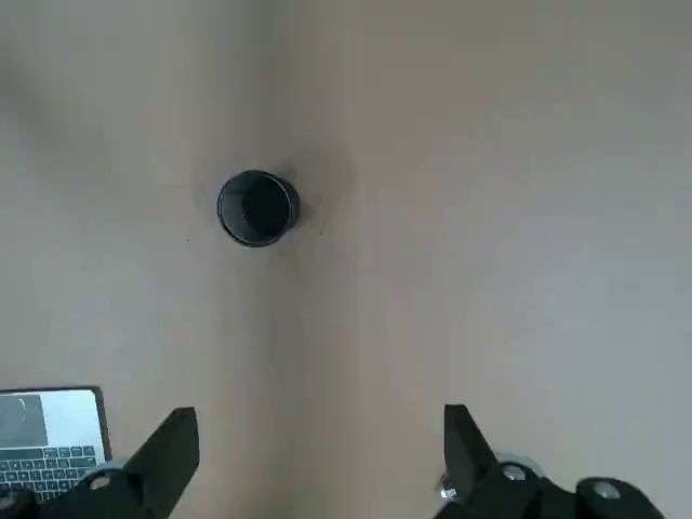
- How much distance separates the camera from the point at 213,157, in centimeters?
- Roughly 57.6 cm.
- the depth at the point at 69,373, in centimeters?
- 63.0 cm from the camera.
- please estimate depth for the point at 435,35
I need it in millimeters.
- Estimated at 542 mm.
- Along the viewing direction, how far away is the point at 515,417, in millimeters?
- About 615 mm.
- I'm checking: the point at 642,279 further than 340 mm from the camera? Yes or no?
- yes
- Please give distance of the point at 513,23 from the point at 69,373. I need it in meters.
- Best guess: 0.801 m.
